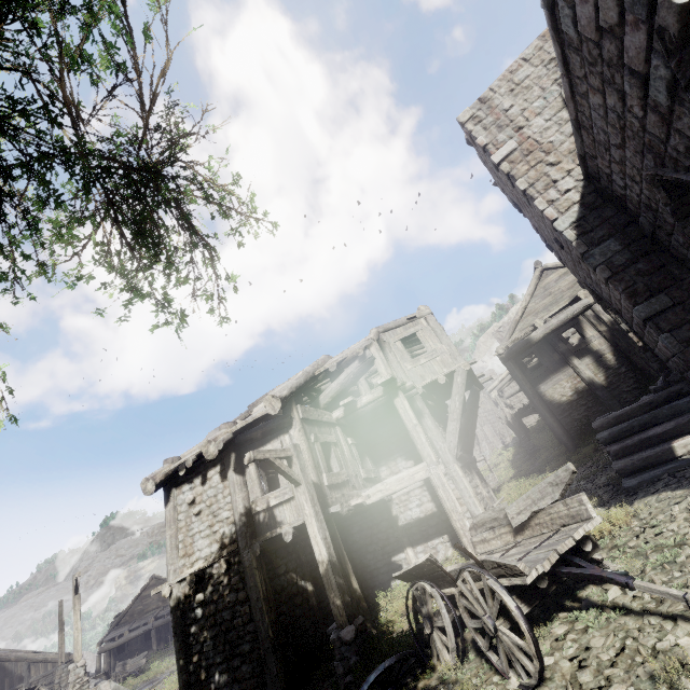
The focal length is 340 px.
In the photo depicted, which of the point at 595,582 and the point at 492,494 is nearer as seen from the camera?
the point at 595,582

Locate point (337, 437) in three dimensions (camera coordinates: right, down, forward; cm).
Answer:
(-23, 306, 1147)

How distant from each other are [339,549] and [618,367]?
16542 mm

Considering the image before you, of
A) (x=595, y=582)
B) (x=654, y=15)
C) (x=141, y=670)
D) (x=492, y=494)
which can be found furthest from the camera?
(x=141, y=670)

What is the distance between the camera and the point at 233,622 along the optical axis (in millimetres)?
8477

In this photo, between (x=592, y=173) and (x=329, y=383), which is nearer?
(x=592, y=173)

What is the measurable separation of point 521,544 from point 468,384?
10.8 metres

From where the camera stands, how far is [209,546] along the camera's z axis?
31.1ft

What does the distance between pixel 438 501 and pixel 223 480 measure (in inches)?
277

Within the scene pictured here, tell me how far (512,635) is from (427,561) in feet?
5.11

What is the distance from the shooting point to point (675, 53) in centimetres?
355

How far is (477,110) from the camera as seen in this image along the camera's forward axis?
10.8 m

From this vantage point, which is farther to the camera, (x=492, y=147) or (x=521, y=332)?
(x=521, y=332)

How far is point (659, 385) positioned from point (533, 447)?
14.2m

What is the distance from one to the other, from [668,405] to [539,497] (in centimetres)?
585

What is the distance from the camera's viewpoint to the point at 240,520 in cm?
918

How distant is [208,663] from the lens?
8.43 metres

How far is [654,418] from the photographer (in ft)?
28.0

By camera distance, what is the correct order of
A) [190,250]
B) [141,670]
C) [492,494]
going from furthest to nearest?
[141,670], [492,494], [190,250]

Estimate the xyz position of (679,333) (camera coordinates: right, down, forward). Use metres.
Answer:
(7.07, -0.24, 7.29)

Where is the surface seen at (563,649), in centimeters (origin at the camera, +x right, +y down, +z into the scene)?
(246, 344, 389)

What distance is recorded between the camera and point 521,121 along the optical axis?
32.6 ft

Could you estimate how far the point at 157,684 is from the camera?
19.2m
